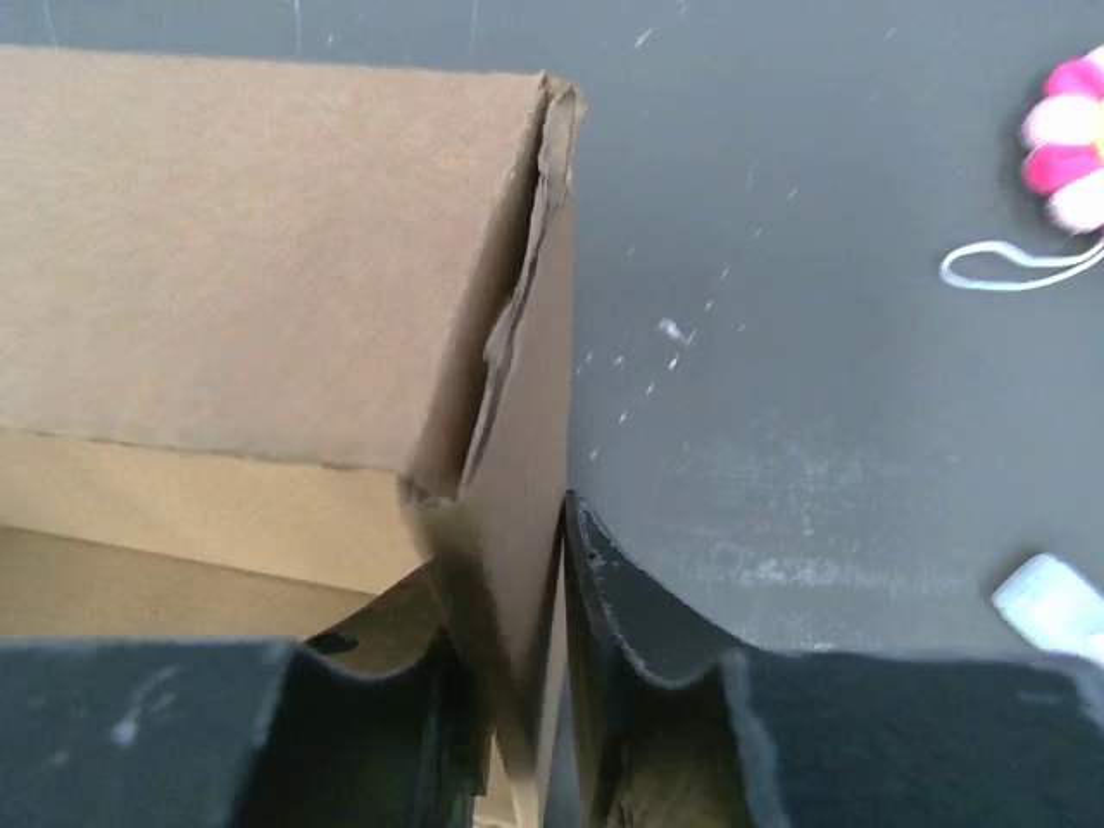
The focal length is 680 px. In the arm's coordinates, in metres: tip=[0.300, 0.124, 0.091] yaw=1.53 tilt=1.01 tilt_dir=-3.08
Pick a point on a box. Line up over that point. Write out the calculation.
Box: at (285, 309)
Where the gripper would land: (535, 511)
Offset right in the picture ≈ -0.016 m
Offset up in the picture ≈ 0.022 m
Picture right, in the arm's axes = (cos(yaw), sin(yaw)) = (cos(1.53), sin(1.53)) = (0.041, 0.999)
Picture up, in the arm's axes = (-sin(yaw), cos(yaw)) = (-0.999, 0.041)
Move = offset right × picture right + offset up × picture up = -0.016 × (0.041, 0.999) + 0.022 × (-0.999, 0.041) = (-0.023, -0.015) m
Target = tip + move = (0.300, 0.124) + (-0.023, -0.015) = (0.277, 0.109) m
Distance to move = √((-0.023)² + (-0.015)²) = 0.027 m
Lined up before the move (within 0.02 m)? 0.027 ≥ 0.02, so no
